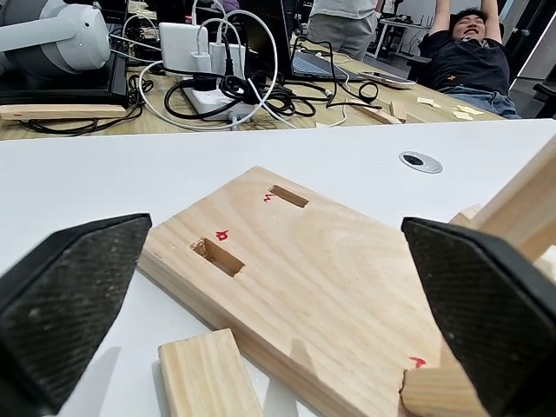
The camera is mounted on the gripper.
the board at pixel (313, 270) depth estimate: 17 cm
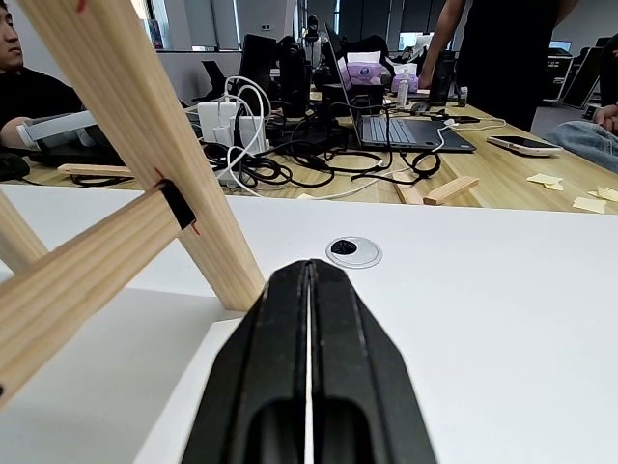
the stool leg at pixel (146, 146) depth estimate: 14 cm
